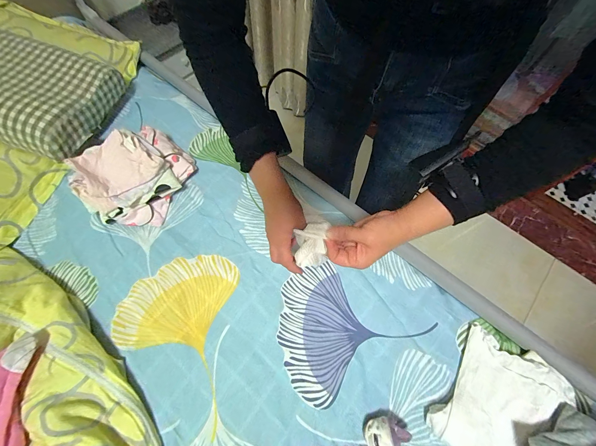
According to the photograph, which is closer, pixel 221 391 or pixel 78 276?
pixel 221 391

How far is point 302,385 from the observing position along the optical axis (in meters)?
0.495

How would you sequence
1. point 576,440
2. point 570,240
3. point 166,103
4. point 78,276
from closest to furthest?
point 576,440 → point 78,276 → point 166,103 → point 570,240

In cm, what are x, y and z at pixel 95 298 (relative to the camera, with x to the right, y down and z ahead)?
(-43.2, 16.1, 55.8)

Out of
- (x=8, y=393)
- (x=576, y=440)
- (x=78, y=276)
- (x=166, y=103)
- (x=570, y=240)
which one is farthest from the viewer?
(x=570, y=240)

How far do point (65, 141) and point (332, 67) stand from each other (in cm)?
62.4

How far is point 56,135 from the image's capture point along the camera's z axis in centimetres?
58.4

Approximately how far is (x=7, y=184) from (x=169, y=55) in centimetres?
85.3

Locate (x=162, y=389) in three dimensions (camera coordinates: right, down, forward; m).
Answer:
(-0.254, 0.313, 0.493)

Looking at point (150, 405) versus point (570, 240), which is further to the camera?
point (570, 240)

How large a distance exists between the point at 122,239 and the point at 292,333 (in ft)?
1.457

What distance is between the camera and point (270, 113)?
400mm

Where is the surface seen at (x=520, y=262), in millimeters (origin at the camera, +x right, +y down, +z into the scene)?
(947, 169, 1116)

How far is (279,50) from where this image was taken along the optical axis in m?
1.142

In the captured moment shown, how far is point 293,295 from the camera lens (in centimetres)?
56.2

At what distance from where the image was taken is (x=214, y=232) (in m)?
0.617

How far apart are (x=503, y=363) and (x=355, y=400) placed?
0.267 metres

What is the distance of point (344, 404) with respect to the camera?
0.484 metres

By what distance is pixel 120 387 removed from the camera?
47.5 cm

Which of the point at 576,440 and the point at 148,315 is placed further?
the point at 148,315

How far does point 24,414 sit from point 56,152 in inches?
20.13

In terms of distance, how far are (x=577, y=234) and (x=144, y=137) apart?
167.0 centimetres

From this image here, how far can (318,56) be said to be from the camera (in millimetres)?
450
